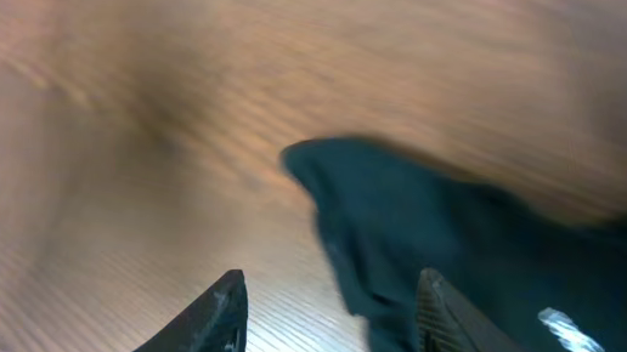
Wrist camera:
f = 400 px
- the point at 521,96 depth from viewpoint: 26.2 cm.
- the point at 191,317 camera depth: 7.1 cm.
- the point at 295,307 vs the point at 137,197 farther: The point at 137,197.
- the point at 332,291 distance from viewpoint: 25.7 cm.
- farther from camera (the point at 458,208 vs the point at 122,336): The point at 122,336.
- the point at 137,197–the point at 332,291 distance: 16.9 cm.
